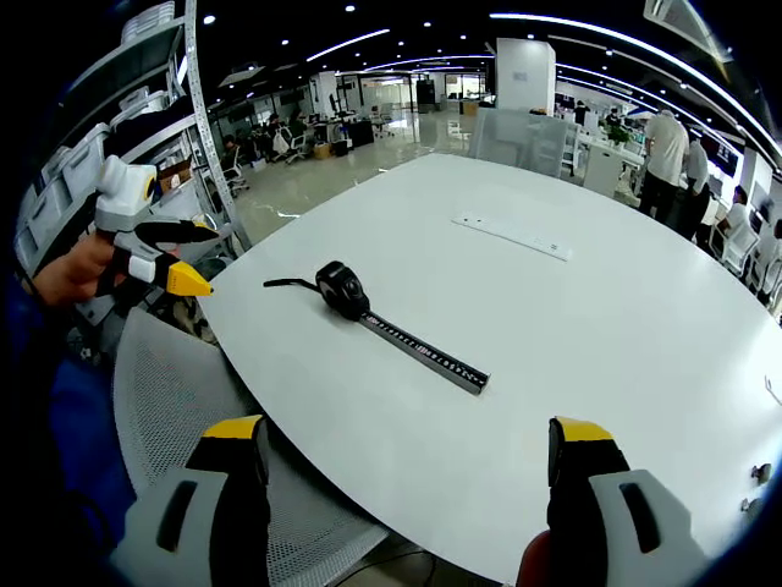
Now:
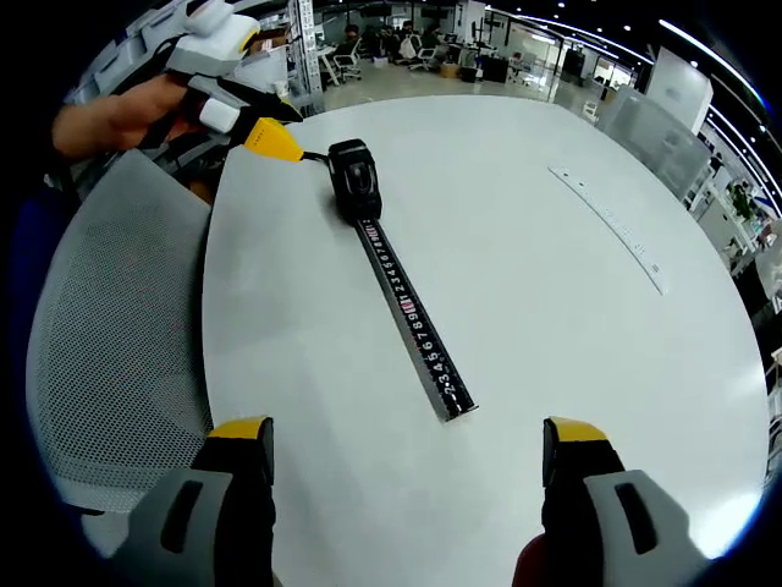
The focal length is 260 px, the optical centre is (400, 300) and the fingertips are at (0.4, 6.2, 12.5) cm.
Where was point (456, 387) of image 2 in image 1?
[473, 373]
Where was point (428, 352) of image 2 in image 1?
[449, 366]
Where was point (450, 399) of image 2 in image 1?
[474, 381]
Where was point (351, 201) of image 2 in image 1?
[351, 305]
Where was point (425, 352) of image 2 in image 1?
[448, 366]
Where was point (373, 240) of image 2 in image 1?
[377, 324]
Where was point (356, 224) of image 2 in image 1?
[358, 319]
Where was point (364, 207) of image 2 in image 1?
[361, 305]
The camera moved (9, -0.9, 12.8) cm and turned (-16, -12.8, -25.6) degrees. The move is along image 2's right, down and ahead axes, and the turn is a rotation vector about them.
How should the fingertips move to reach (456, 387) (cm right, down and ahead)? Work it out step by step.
Same point in image 1: (473, 373)
Lens distortion: small
Without the rotation = (473, 373) rotated by (16, 12.8, 25.6) degrees = (508, 341)
Shift in x = 508 - 456 = 52 px
Pixels from centre = 508 - 400 = 108 px
Depth = (focal length * move right - pixels from centre * move ahead) / shift = (260 * 9 - 108 * 12.8) / 52 = (2340 - 1382.4) / 52 = 957.6 / 52 = 18.4 cm
Right of the camera ≈ 4.2 cm
Down from the camera ≈ 6.5 cm
Offset = (right, down, depth) - fingertips = (4.2, 6.5, 18.4) - (0.4, 6.2, 12.5) = (3.8, 0.3, 5.9) cm
Between the fingers? no
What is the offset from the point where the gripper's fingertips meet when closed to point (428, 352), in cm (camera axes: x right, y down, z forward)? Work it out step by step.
Same point in image 1: (449, 366)
Lens distortion: small
Without the rotation = (449, 366) rotated by (16, 12.8, 25.6) degrees = (489, 323)
Shift in x = 489 - 428 = 61 px
Pixels from centre = 489 - 400 = 89 px
Depth = (focal length * move right - pixels from centre * move ahead) / shift = (260 * 9 - 89 * 12.8) / 61 = (2340 - 1139.2) / 61 = 1200.8 / 61 = 19.7 cm
Right of the camera ≈ 2.1 cm
Down from the camera ≈ 4.1 cm
Offset = (right, down, depth) - fingertips = (2.1, 4.1, 19.7) - (0.4, 6.2, 12.5) = (1.7, -2.1, 7.2) cm
Between the fingers? no
